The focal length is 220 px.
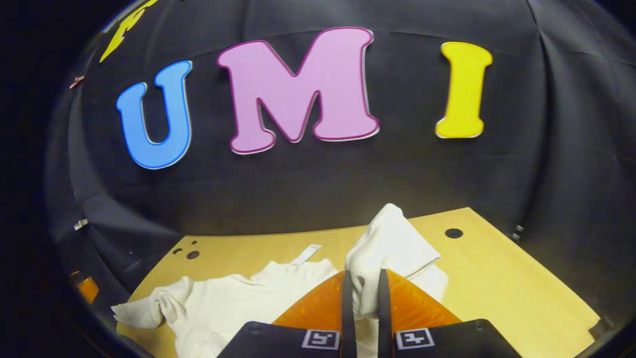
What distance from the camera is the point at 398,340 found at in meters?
0.05

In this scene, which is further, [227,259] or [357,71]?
[227,259]

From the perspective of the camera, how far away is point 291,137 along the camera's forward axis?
514 millimetres

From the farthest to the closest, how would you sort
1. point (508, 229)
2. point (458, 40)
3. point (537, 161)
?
point (508, 229) → point (537, 161) → point (458, 40)

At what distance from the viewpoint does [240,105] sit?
47.3cm

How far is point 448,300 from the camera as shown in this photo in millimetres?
312

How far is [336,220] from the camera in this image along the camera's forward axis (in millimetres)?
661

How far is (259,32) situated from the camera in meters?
0.39

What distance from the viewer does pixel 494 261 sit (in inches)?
14.43

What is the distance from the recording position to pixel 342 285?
0.372ft

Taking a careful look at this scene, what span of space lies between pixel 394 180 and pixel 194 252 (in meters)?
0.74

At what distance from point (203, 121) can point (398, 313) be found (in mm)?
584

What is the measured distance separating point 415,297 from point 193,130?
0.60m

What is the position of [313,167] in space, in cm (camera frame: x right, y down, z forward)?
(-1.1, -3.4, 56.2)

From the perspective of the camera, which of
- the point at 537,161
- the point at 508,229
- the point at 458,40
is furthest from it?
the point at 508,229

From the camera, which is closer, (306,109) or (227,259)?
(306,109)

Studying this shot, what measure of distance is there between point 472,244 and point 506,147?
0.40 metres

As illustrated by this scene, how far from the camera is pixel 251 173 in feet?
1.88

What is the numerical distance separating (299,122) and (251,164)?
7.05 inches

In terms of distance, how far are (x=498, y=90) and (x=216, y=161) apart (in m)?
0.85

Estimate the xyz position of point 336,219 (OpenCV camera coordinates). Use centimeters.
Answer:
(5.4, 14.3, 65.9)

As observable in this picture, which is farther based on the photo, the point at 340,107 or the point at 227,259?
the point at 227,259

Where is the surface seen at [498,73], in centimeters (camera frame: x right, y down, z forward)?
(51.1, -36.8, 40.5)
